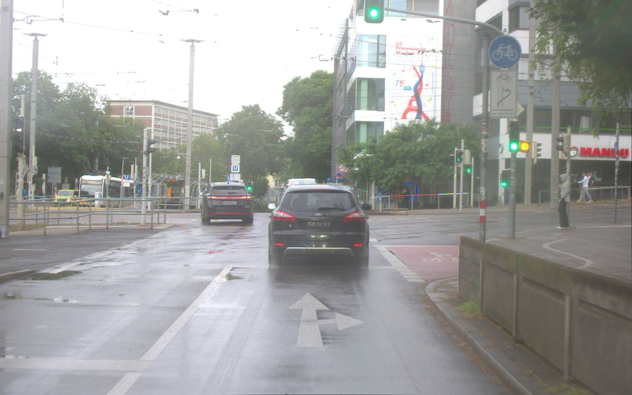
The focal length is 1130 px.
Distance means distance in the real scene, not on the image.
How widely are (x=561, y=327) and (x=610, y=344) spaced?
1381mm

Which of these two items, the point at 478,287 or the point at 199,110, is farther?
the point at 199,110

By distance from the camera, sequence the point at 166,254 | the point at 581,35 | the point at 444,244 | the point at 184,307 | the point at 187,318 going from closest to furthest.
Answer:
1. the point at 187,318
2. the point at 184,307
3. the point at 581,35
4. the point at 166,254
5. the point at 444,244

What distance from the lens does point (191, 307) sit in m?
12.8

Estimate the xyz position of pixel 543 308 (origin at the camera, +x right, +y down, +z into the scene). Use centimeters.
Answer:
(190, 94, 931)

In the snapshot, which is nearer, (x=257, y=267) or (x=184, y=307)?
(x=184, y=307)

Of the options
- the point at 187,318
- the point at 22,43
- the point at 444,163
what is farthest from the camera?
the point at 444,163

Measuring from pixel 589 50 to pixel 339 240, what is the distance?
606 cm

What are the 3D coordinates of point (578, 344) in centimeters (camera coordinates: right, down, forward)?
(187, 106, 798)

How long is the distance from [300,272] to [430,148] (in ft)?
180

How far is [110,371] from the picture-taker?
8559 mm

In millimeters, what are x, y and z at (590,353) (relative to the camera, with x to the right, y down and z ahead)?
(1877, 1079, 7662)

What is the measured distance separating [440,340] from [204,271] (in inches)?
323

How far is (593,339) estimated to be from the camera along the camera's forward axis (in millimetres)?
7592

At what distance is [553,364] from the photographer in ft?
28.5

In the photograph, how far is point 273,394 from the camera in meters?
7.92

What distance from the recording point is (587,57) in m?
14.0

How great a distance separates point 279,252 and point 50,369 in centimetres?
1067

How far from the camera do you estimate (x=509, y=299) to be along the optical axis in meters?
11.0

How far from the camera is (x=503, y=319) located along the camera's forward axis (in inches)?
455

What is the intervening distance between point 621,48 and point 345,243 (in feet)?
21.8

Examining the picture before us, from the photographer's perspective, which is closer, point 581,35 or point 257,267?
point 581,35

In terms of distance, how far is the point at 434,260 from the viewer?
21.4m
